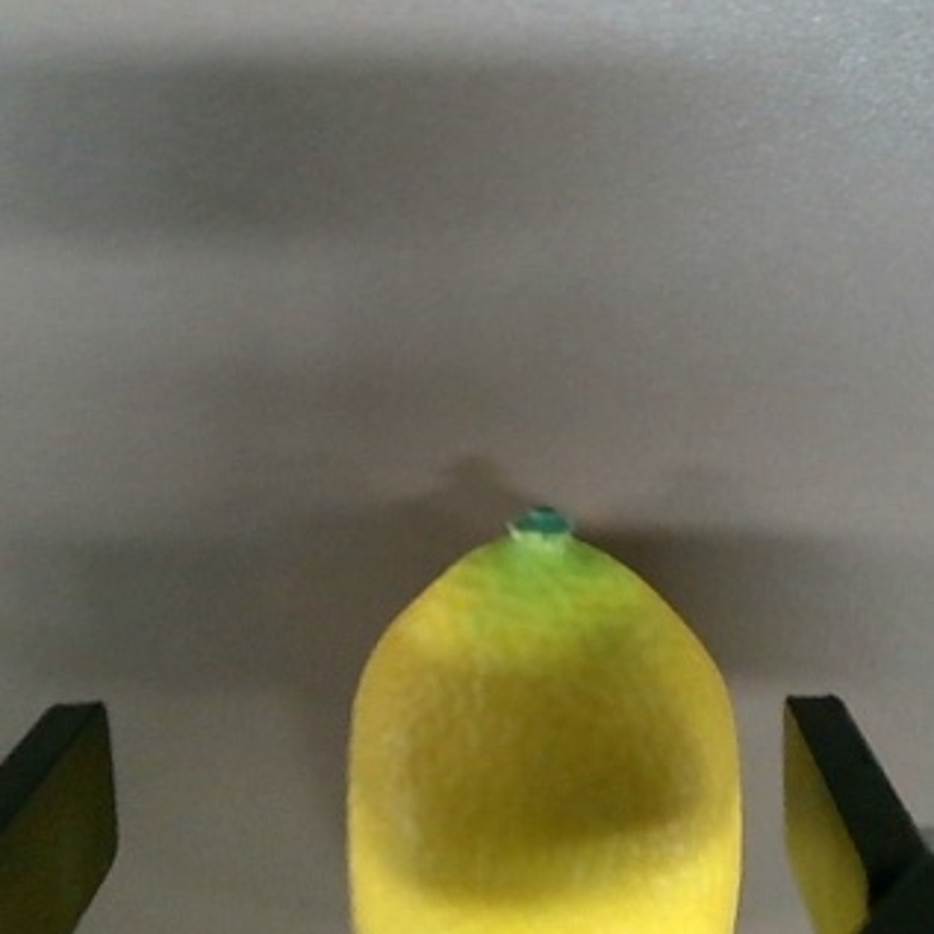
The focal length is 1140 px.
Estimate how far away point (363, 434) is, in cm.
18.6
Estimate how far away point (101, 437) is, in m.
0.188
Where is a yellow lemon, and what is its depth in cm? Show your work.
Pixel: (540, 729)
Edge pixels: (352, 754), (738, 754)
Size in pixels = 738 - 352 = 386 px
True size ~ 5.3 cm
Depth = focal length * true size / size in pixels = 1140 * 5.3 / 386 = 15.7 cm
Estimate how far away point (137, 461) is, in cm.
18.9
